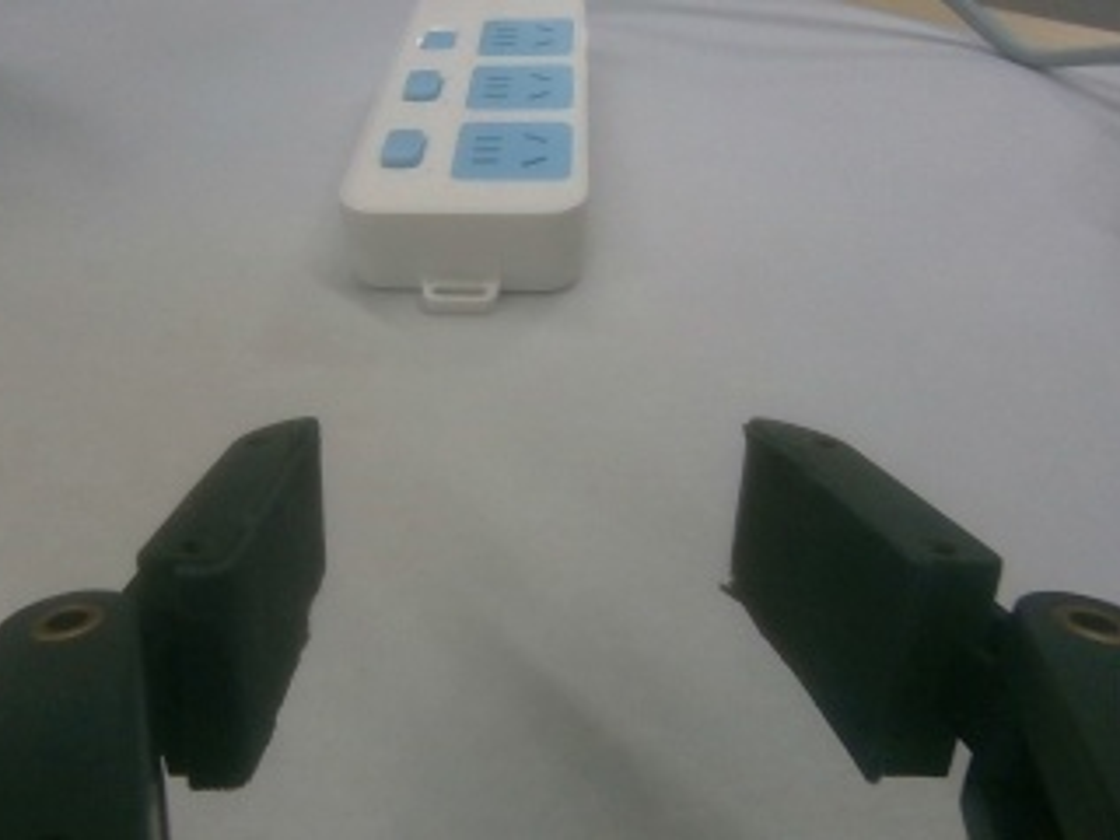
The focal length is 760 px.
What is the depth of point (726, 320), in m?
0.218
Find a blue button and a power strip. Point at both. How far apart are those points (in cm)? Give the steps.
Blue button: at (407, 141), depth: about 23.1 cm
Power strip: at (467, 176), depth: about 21.9 cm
Offset in the image plane: about 2.3 cm
Depth offset = 23.1 - 21.9 = 1.2 cm
Total distance = sqrt(offset in the image plane^2 + depth offset^2) = sqrt(2.3^2 + 1.2^2) = 2.6 cm
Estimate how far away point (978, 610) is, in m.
0.068
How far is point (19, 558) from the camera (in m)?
0.175
